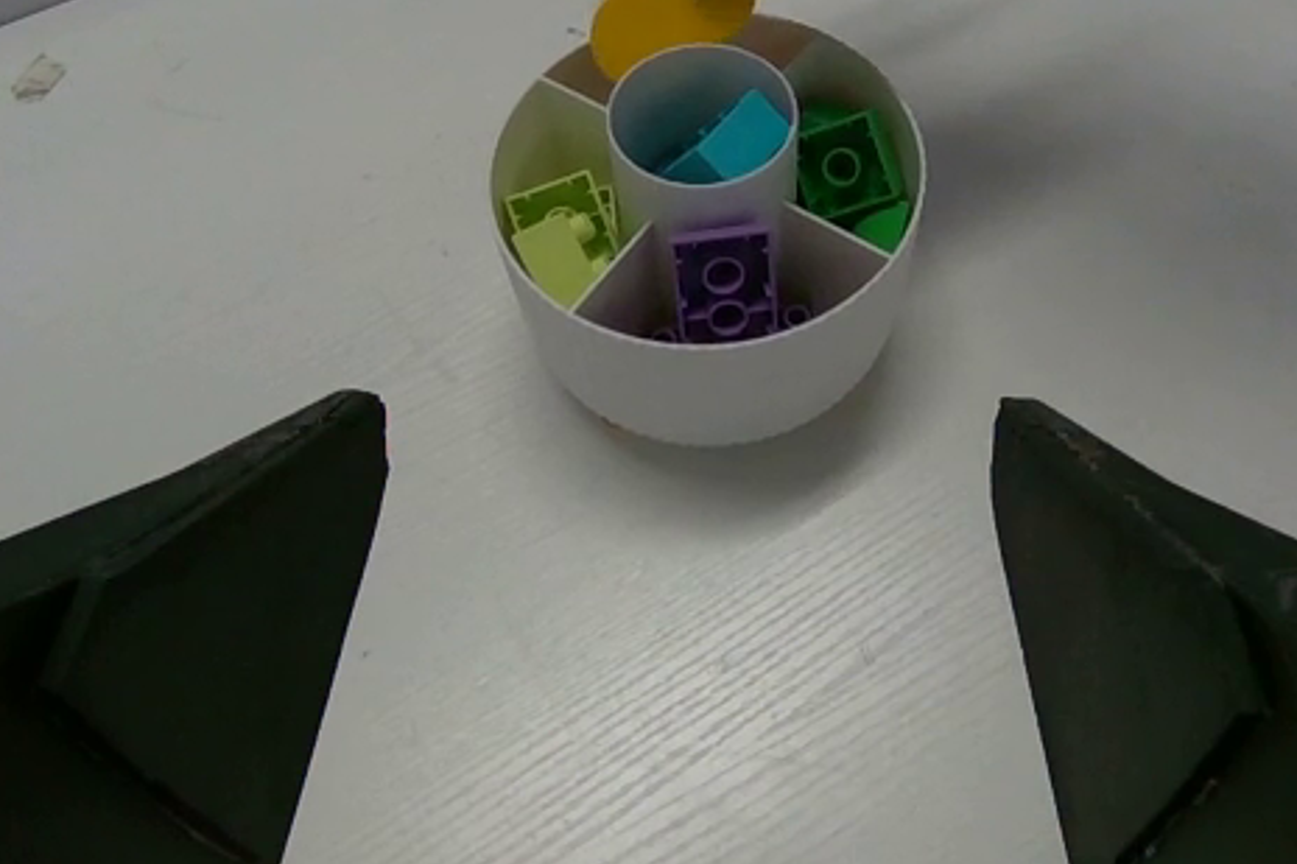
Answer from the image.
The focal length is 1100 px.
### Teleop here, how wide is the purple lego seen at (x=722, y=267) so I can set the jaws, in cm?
3.1 centimetres.

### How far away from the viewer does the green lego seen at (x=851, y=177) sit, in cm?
39.8 centimetres.

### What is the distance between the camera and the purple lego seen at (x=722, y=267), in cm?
35.3 centimetres.

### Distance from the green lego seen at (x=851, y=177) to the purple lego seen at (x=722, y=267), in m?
0.073 metres.

